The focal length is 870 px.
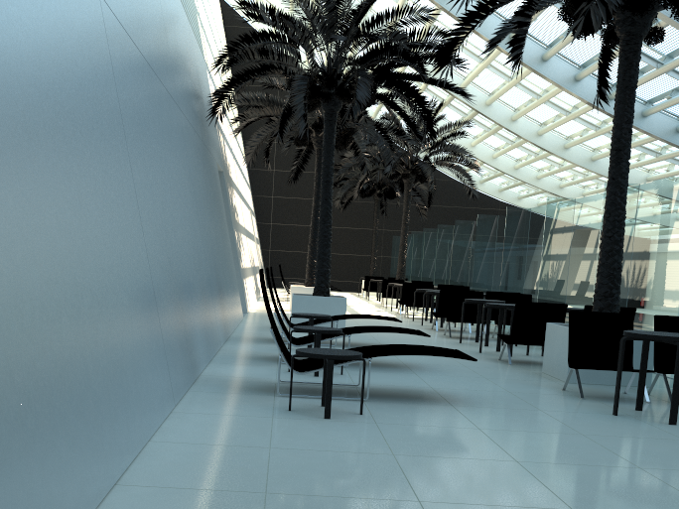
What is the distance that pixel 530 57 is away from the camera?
74.2 ft

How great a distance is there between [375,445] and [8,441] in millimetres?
3320

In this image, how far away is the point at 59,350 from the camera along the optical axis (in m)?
3.86

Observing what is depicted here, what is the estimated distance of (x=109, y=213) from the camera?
18.6 ft

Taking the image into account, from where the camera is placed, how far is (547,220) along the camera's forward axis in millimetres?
16050

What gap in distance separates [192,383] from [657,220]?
740 centimetres

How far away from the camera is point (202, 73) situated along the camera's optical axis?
722 inches

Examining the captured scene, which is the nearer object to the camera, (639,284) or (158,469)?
(158,469)

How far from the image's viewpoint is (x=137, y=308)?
19.8 feet

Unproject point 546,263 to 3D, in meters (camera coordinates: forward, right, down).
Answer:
(16.04, 3.73, 0.19)

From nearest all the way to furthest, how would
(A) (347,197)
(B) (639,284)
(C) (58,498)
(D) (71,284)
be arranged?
1. (C) (58,498)
2. (D) (71,284)
3. (B) (639,284)
4. (A) (347,197)

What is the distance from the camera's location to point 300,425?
6.49m

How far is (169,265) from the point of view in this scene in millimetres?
8094

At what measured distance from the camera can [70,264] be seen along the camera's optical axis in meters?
4.39

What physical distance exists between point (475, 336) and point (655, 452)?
34.8 feet

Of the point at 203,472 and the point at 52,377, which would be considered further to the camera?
the point at 203,472

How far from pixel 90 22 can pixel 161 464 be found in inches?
128

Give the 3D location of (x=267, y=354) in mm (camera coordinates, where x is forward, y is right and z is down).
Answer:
(11368, -951, 1321)

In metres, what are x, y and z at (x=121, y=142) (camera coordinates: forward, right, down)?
(6.67, -1.66, -0.85)

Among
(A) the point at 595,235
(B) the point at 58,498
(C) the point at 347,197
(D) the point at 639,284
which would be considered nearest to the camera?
(B) the point at 58,498

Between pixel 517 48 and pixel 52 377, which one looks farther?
pixel 517 48

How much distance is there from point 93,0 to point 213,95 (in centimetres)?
1054

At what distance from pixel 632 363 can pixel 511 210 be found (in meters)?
9.58
